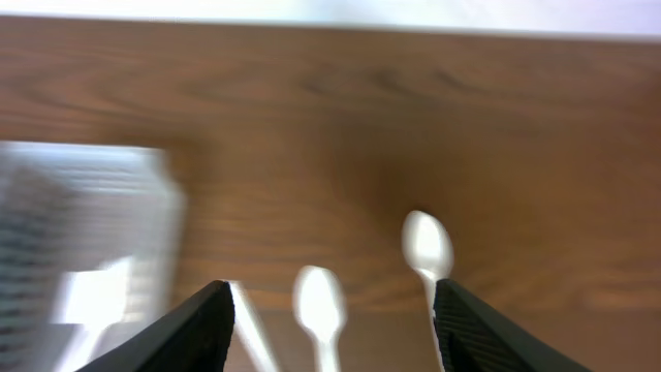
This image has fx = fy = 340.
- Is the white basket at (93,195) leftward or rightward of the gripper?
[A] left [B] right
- [A] left
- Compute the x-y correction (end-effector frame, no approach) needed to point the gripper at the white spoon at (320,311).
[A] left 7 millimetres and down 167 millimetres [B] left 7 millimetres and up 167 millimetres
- [A] left 7 millimetres and down 167 millimetres
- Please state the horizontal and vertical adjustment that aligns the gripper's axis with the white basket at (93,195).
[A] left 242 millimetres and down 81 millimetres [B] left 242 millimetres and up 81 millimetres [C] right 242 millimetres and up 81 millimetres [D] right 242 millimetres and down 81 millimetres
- [A] left 242 millimetres and down 81 millimetres
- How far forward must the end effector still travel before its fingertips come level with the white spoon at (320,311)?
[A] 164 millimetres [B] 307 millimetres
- [A] 164 millimetres
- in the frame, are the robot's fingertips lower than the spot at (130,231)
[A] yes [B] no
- [A] yes
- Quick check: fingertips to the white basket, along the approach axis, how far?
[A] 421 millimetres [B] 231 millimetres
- [B] 231 millimetres
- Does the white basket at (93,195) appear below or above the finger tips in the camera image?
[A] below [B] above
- [B] above
